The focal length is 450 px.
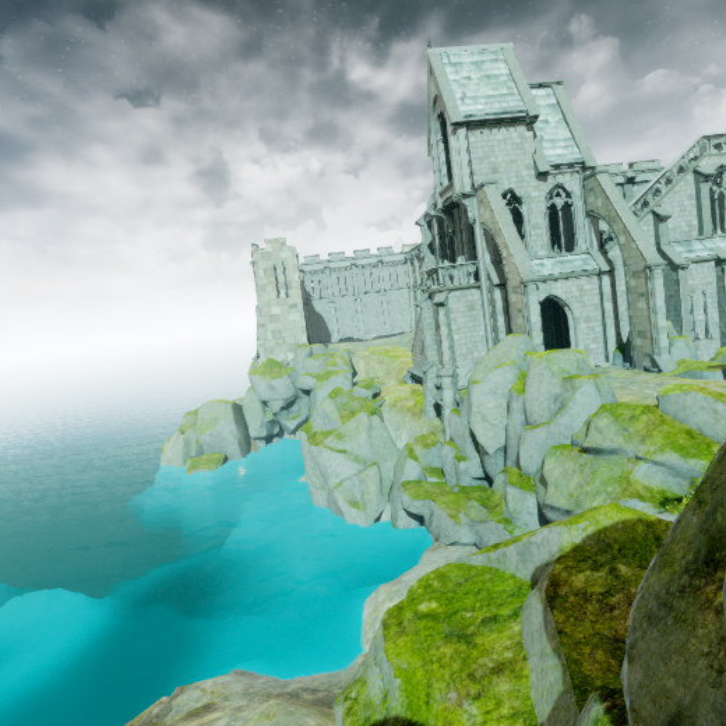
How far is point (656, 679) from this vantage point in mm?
2582

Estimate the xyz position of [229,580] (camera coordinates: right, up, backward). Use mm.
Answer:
(-8399, -13548, -28702)

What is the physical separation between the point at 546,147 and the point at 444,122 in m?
6.98

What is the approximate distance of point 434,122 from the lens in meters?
29.0

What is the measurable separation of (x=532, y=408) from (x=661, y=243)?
726 inches

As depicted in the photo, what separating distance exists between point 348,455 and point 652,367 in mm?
17981

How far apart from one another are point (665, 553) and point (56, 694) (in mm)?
24497

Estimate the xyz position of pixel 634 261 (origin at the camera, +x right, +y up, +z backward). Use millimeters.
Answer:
(14820, 5593, -24507)

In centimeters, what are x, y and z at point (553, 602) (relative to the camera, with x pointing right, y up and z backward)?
(206, -257, -505)

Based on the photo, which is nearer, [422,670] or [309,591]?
[422,670]

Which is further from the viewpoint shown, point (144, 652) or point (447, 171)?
point (447, 171)

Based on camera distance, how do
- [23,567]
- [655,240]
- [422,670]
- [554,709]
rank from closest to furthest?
[554,709], [422,670], [655,240], [23,567]

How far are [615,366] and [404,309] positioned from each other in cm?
3828

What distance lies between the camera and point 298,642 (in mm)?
20392

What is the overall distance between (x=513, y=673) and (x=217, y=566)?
29.7 m

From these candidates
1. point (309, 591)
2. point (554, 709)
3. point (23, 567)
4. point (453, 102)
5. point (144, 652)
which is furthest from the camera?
point (23, 567)

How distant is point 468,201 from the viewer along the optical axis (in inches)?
1053

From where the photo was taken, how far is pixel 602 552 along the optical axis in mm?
5527

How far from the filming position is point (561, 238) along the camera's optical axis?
27912 millimetres

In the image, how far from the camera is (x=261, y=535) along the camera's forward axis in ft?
99.9

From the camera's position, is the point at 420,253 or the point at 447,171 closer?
the point at 447,171

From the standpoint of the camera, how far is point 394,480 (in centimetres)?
2839

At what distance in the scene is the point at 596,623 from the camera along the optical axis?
15.5ft
